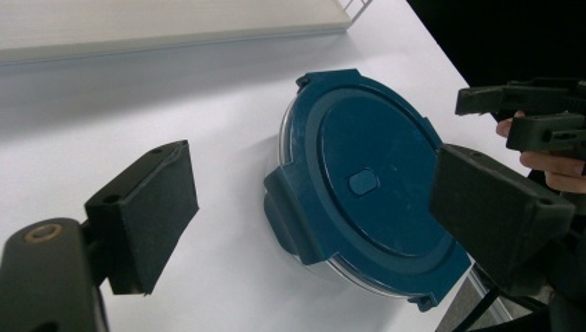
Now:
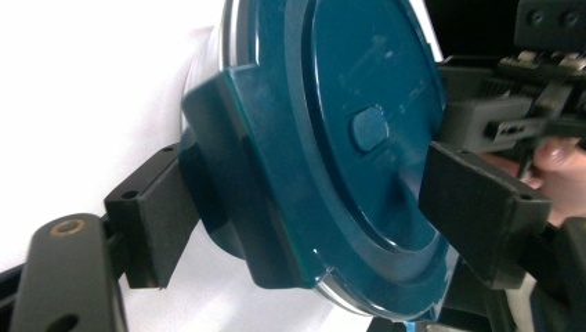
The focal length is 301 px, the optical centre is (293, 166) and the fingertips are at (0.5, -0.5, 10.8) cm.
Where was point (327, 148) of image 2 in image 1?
[333, 195]
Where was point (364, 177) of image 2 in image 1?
[363, 210]
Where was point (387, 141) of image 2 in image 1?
[379, 188]
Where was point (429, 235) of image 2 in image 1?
[430, 245]
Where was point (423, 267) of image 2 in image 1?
[425, 269]
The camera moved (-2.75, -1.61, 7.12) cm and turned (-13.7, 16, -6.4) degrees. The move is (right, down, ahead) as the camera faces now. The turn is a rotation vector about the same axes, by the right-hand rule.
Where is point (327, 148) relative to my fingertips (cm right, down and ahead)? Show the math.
Match in image 1: (333, 195)
Lens distortion: small
With the camera's turn undone = (333, 195) rotated by (13.7, -16, 6.4) degrees = (249, 122)
Disparity in x = 249 - 327 = -78 px
Pixels from centre = 249 - 293 = -44 px
Depth = (focal length × move right - pixels from centre × move ahead) / disparity = (301 × (-2.75) - (-44) × 7.12) / (-78) = (-827.75 - (-313.28)) / (-78) = -514.47 / (-78) = 6.6 cm
Right of the camera = (x - centre x) × depth / focal length = (327 - 293) × 6.6 / 301 = 0.7 cm
Down from the camera = (y - centre y) × depth / focal length = (148 - 166) × 6.6 / 301 = -0.4 cm
From the fingertips = (right, down, depth) - fingertips = (0.7, -0.4, 6.6) - (0.5, -0.5, 10.8) = (0.2, 0.1, -4.2) cm
Would closing now pinch that exact spot? maybe
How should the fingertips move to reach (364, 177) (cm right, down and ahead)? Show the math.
Match in image 1: (363, 210)
Lens distortion: small
With the camera's turn undone = (363, 210) rotated by (13.7, -16, 6.4) degrees = (276, 140)
Disparity in x = 276 - 364 = -88 px
Pixels from centre = 276 - 293 = -17 px
Depth = (focal length × move right - pixels from centre × move ahead) / disparity = (301 × (-2.75) - (-17) × 7.12) / (-88) = (-827.75 - (-121.04)) / (-88) = -706.71 / (-88) = 8.0 cm
Right of the camera = (x - centre x) × depth / focal length = (364 - 293) × 8.0 / 301 = 1.9 cm
Down from the camera = (y - centre y) × depth / focal length = (177 - 166) × 8.0 / 301 = 0.3 cm
From the fingertips = (right, down, depth) - fingertips = (1.9, 0.3, 8.0) - (0.5, -0.5, 10.8) = (1.4, 0.8, -2.8) cm
Would closing now pinch that exact spot? maybe
